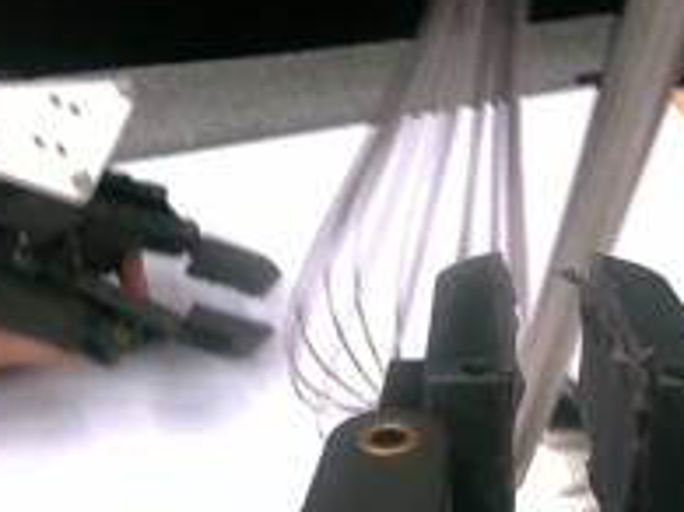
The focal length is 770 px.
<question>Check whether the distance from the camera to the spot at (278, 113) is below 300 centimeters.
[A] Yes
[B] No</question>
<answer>A</answer>
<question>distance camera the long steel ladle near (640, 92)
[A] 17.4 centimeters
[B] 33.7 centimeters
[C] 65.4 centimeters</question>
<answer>A</answer>
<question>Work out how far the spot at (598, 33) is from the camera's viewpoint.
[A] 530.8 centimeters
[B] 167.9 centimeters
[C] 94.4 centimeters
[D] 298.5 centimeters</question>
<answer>B</answer>
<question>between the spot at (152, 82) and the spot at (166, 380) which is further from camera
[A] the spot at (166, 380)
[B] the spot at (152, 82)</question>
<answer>B</answer>
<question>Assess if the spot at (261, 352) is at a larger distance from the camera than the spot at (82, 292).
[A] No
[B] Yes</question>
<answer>B</answer>
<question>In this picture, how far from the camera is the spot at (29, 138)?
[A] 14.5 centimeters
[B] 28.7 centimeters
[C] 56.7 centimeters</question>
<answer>B</answer>
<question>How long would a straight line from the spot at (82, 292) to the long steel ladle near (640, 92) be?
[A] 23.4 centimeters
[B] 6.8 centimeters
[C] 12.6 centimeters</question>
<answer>A</answer>
